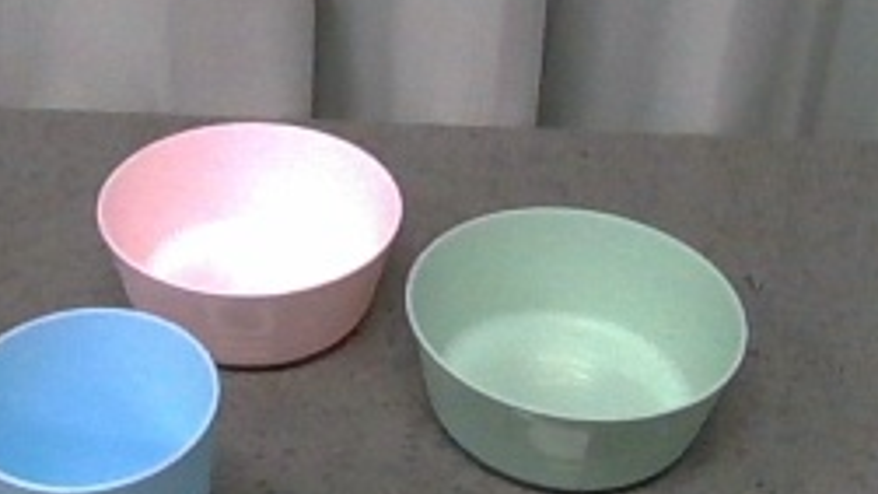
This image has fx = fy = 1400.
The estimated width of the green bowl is 0.12 m.
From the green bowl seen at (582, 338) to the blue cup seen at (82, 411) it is 0.21 m.
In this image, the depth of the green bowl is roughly 0.55 m.
